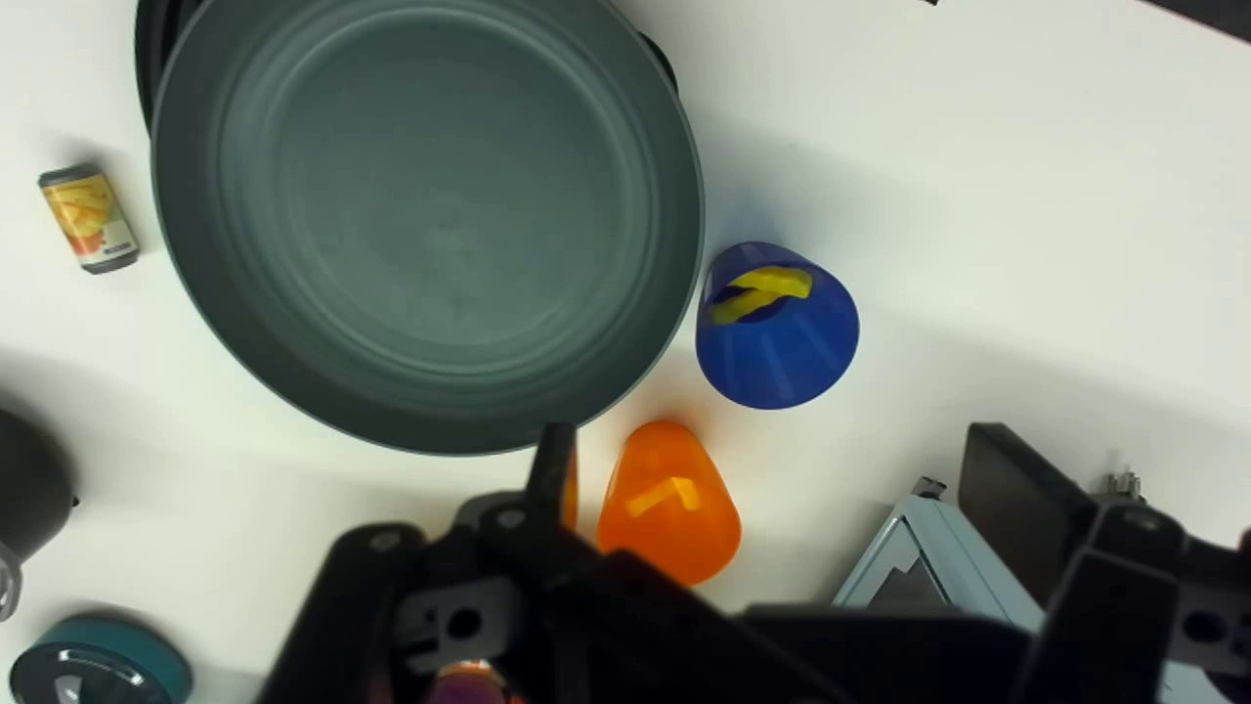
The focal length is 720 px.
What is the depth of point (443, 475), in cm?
46.0
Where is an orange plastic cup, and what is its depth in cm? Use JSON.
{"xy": [670, 514], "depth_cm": 41.3}
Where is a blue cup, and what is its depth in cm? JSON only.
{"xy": [779, 321], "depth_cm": 40.6}
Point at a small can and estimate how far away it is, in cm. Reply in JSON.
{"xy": [84, 206], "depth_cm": 36.8}
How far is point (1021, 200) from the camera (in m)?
0.388
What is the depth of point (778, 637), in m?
0.088
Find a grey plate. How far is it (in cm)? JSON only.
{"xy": [427, 164], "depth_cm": 36.6}
